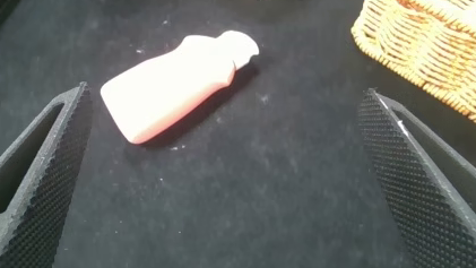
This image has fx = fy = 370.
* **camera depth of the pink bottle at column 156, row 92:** 25.6 centimeters.
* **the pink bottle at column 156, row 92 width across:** 4.5 centimeters.
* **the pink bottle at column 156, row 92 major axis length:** 11.6 centimeters.
